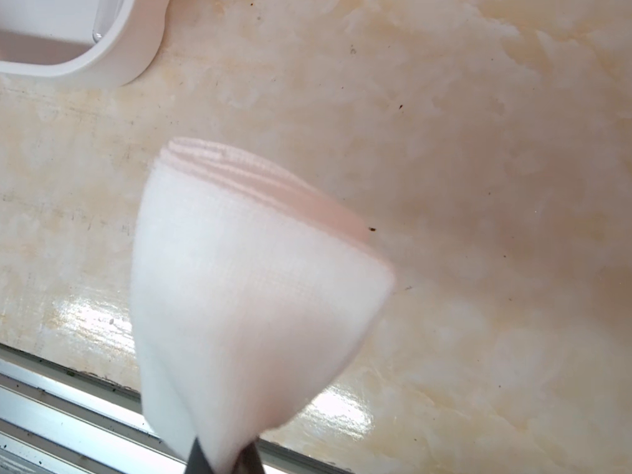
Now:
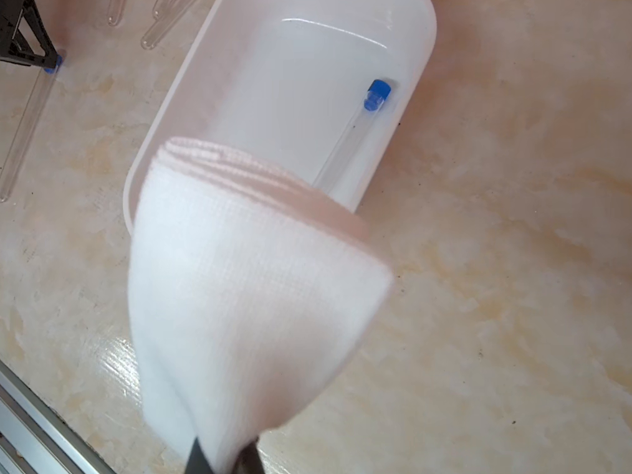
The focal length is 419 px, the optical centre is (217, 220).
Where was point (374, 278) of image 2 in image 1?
moved
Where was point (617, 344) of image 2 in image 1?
out of view
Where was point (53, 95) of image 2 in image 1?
out of view
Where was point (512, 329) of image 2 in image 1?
[376, 10]
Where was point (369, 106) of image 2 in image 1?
out of view
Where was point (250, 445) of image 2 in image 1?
on the gripper
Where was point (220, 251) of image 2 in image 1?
moved
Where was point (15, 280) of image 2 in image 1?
out of view
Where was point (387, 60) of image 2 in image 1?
out of view
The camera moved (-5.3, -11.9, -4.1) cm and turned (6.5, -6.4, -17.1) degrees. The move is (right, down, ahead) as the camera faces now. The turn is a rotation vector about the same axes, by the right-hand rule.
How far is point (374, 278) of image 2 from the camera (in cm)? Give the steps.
Same point in image 1: it moved, so can't triangulate
Depth by eye ≈ 8.1 cm
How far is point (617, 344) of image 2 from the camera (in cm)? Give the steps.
Same point in image 1: out of view, so can't triangulate
Depth by eye ≈ 26.2 cm
